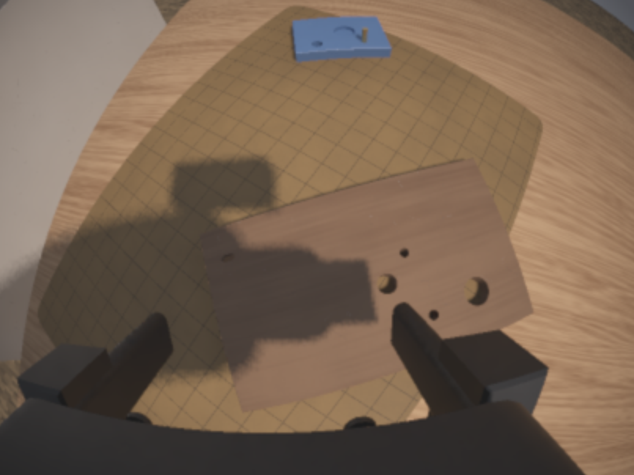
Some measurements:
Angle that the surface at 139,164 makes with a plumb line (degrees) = 90
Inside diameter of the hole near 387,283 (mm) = 11
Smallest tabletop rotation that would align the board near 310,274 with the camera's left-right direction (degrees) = 16
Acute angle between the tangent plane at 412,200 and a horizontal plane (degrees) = 0
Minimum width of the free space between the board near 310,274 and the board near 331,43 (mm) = 108
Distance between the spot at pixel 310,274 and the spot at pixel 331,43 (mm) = 177
